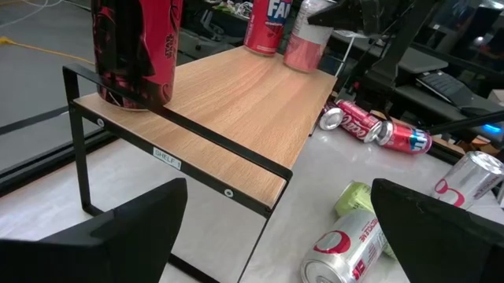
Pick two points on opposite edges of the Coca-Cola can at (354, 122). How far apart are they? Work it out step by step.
Actual span ≈ 6.5 cm
Opposite edges: (348, 131), (363, 109)
Span in the image = √((363 − 348)² + (131 − 109)²) = 27 px
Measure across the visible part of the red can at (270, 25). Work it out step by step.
Actual span ≈ 6.1 cm
Opposite edges: (249, 20), (282, 28)
Span in the image = √((282 − 249)² + (28 − 20)²) = 34 px
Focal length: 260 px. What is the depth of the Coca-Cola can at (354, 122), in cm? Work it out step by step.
Depth = focal length × actual span ÷ span in the image = 260 × 6.5 ÷ 27 = 62.6 cm
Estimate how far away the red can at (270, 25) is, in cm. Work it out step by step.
Depth = focal length × actual span ÷ span in the image = 260 × 6.1 ÷ 34 = 46.6 cm
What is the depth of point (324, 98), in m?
0.398
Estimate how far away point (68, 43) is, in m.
2.371
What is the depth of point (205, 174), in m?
0.198
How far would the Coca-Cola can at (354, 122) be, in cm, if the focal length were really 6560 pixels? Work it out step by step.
Depth = focal length × actual span ÷ span in the image = 6560 × 6.5 ÷ 27 = 1579.3 cm
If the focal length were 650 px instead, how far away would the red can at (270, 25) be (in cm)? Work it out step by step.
Depth = focal length × actual span ÷ span in the image = 650 × 6.1 ÷ 34 = 116.6 cm
